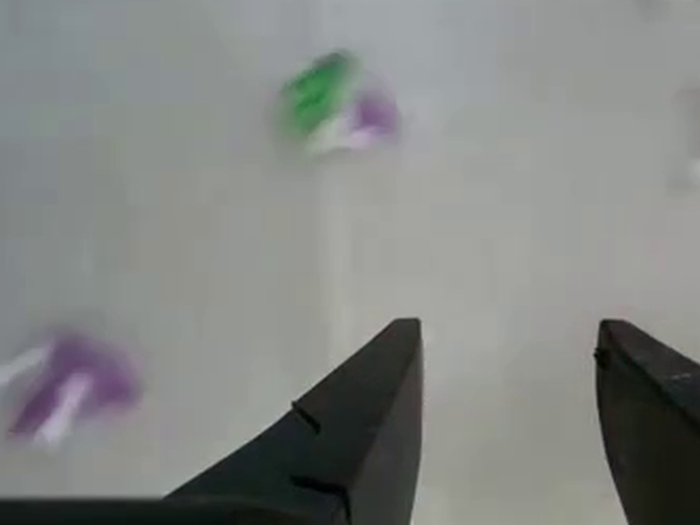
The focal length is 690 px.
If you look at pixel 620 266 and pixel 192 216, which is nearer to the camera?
pixel 620 266

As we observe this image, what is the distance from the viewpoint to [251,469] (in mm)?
65

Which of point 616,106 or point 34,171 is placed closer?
point 616,106

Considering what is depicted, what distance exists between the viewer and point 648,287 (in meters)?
0.231

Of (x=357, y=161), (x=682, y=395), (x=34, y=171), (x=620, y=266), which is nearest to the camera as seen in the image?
(x=682, y=395)

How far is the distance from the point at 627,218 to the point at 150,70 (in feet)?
0.635

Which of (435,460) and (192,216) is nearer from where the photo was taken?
(435,460)

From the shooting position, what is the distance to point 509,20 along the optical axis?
0.260m

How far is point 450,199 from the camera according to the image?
0.251 metres

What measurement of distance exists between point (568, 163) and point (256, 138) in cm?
11.9

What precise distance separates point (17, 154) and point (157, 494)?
14.1cm

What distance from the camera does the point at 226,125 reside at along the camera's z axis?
0.898 ft

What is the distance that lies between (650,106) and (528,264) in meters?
0.077

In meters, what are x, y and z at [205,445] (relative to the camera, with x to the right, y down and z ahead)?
(-0.049, 0.064, 0.252)

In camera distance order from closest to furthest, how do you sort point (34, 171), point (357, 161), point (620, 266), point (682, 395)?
point (682, 395) → point (620, 266) → point (357, 161) → point (34, 171)

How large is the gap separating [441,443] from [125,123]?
0.564ft

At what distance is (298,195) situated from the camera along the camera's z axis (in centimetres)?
26.3

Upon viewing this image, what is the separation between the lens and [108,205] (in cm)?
27.6

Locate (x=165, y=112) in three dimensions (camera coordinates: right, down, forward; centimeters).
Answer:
(-7.0, -5.8, 28.0)

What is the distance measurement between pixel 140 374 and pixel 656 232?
19.3cm

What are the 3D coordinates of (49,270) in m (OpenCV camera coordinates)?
(-0.110, 0.003, 0.276)

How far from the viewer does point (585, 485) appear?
0.735ft

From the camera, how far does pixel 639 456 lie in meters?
0.084
